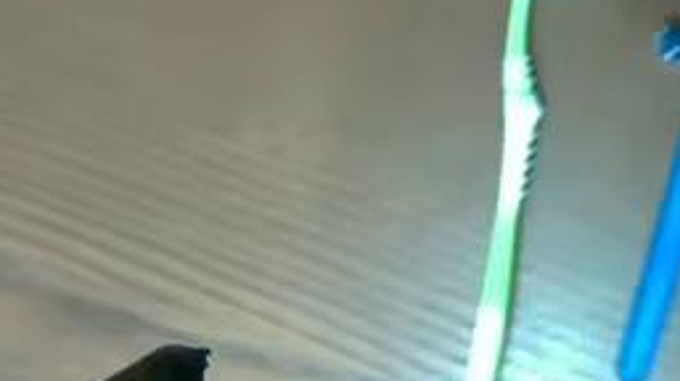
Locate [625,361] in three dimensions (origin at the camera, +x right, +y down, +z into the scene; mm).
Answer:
(92, 56, 274)

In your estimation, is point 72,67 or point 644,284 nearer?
point 644,284

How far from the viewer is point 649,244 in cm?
27.2

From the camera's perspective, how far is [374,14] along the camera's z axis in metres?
0.299

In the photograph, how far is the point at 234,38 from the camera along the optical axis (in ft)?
1.046

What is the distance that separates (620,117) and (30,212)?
22.3cm

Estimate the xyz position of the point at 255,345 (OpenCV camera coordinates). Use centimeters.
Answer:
(-2.8, 5.4, 33.0)

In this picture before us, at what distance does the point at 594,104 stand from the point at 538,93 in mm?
19

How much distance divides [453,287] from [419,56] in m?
0.080

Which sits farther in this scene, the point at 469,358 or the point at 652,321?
the point at 469,358

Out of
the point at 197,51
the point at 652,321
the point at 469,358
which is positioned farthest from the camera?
the point at 197,51

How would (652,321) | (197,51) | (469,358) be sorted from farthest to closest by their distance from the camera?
(197,51) → (469,358) → (652,321)

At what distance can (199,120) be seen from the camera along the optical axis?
12.88 inches

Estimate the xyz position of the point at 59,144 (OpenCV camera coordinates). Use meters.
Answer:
(-0.101, -0.019, 0.350)

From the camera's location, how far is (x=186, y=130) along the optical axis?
0.330 m

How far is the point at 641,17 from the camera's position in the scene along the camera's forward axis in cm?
26.5

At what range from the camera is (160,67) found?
0.331 meters

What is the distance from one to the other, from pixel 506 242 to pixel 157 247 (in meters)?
0.129

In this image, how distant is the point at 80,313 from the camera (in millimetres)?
354

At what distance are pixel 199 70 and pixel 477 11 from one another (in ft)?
0.341

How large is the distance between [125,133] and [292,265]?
7.9cm

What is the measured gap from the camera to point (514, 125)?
0.284 meters
